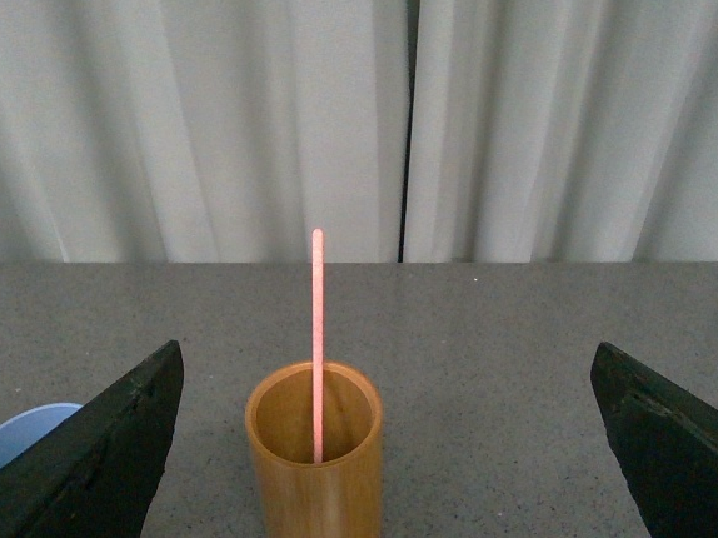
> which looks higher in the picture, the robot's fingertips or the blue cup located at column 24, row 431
the robot's fingertips
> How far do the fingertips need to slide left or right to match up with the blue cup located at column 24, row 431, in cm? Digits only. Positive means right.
-21.2
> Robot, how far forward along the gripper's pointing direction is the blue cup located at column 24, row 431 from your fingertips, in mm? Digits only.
140
